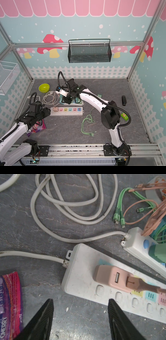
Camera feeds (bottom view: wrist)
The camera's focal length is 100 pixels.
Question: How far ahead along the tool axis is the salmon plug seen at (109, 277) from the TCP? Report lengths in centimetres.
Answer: 3.5 centimetres.

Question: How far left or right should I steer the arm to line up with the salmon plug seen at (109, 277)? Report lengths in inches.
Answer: That's 1.5 inches right.

